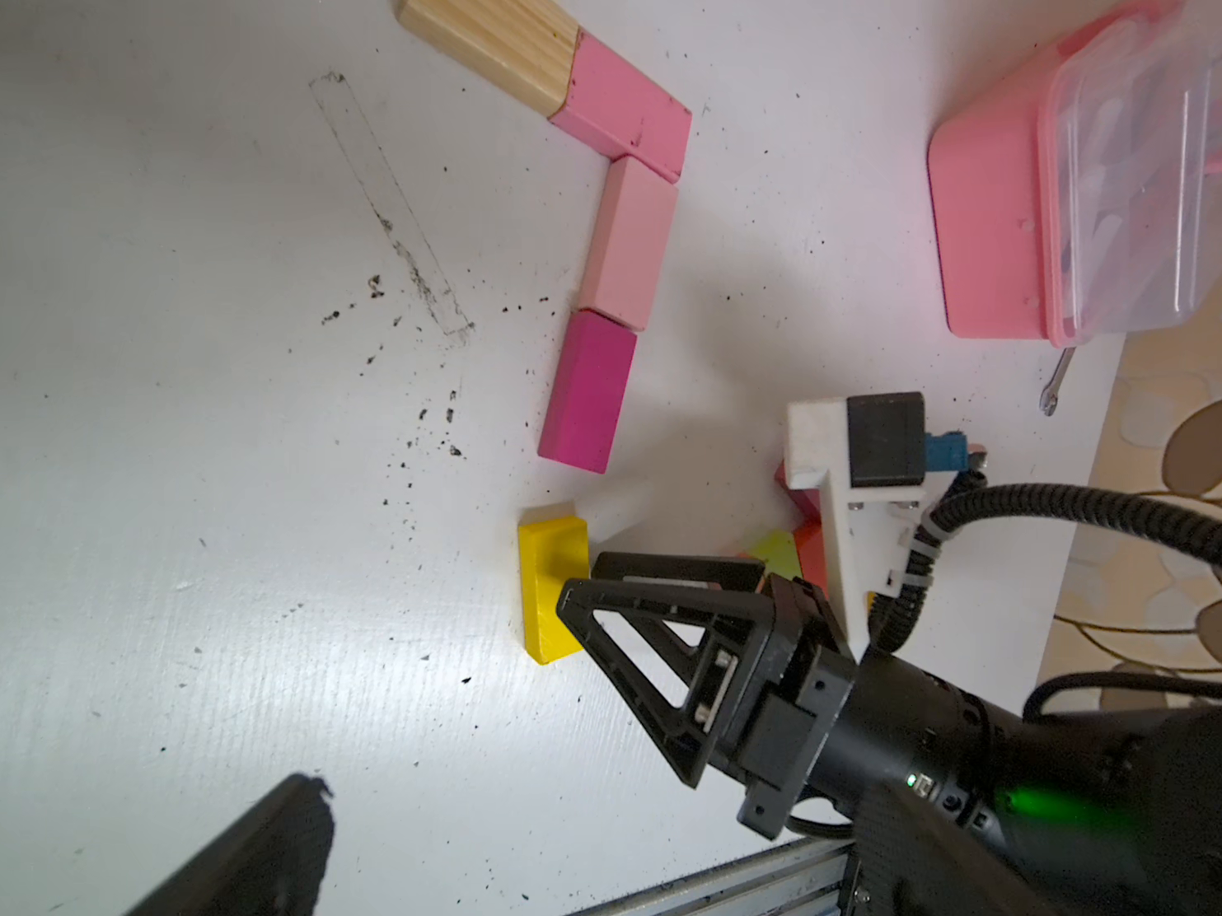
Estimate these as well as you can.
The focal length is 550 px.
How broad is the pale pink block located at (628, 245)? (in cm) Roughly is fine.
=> 3 cm
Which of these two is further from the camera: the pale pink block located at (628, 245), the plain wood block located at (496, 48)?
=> The pale pink block
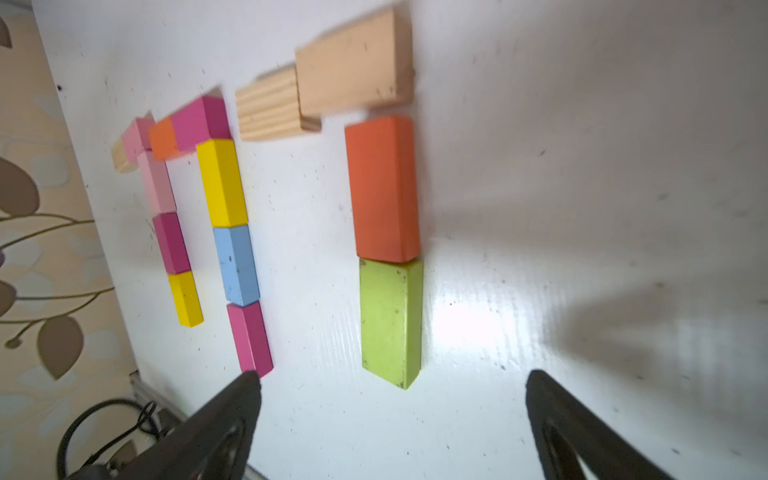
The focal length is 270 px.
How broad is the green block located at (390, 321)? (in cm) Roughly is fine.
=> 3 cm
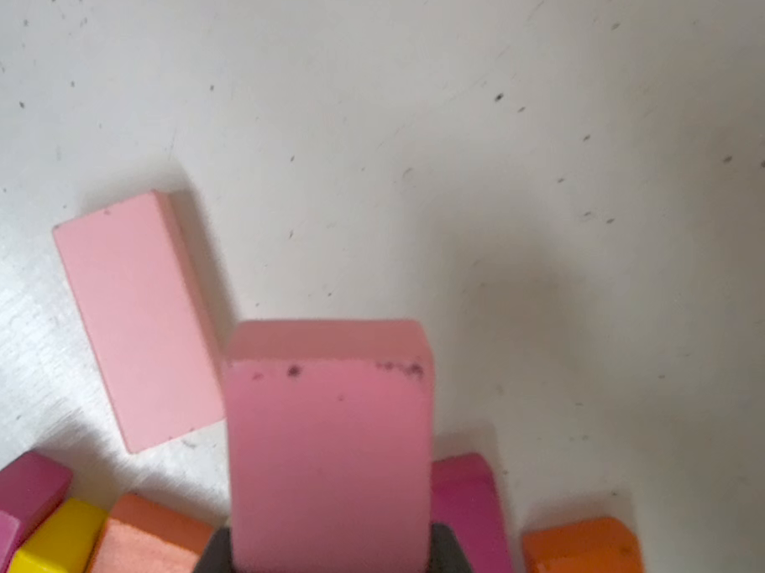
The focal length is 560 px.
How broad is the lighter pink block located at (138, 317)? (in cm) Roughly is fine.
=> 3 cm
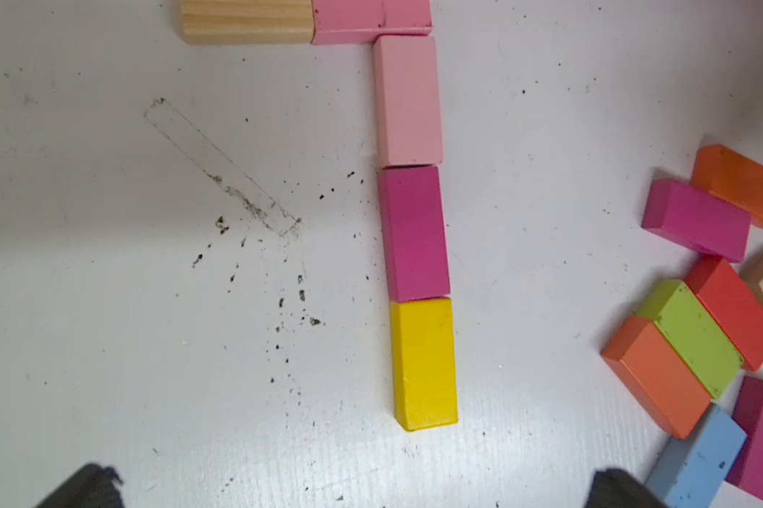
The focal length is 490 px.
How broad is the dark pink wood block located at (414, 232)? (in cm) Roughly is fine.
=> 3 cm
